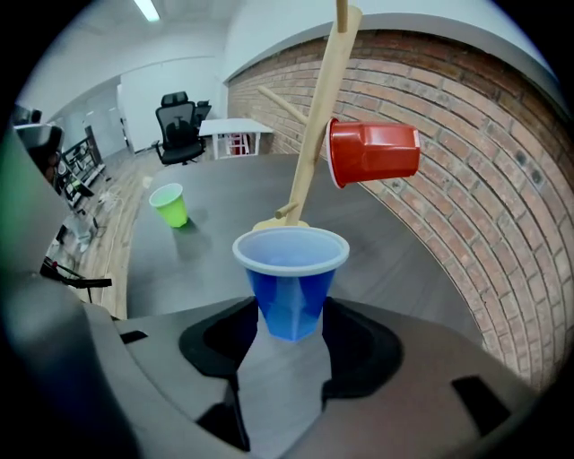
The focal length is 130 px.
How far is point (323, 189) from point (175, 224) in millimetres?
457

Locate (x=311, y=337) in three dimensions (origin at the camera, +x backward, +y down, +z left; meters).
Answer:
(-0.182, 0.167, -0.033)

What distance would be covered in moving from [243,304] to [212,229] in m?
0.253

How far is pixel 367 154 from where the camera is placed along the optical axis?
0.097 metres

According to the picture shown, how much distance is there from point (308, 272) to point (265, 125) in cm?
158.9

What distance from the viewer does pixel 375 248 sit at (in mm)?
327

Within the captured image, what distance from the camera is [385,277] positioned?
10.78 inches

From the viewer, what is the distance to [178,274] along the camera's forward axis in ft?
0.664

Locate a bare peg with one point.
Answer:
(280, 103)

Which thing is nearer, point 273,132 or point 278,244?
point 278,244

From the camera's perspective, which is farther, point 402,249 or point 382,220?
point 382,220

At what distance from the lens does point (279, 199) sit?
1.268 ft

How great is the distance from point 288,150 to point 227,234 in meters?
0.967

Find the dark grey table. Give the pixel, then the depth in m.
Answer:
(413, 270), 0.300 m

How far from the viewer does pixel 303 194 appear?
0.174 meters

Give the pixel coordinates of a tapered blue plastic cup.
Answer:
[291, 282]

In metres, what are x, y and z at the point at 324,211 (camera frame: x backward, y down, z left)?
(-0.387, -0.062, -0.098)

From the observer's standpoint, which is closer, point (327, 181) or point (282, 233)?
point (282, 233)

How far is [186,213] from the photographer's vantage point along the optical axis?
0.294 m

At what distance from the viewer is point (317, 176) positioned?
0.532 meters
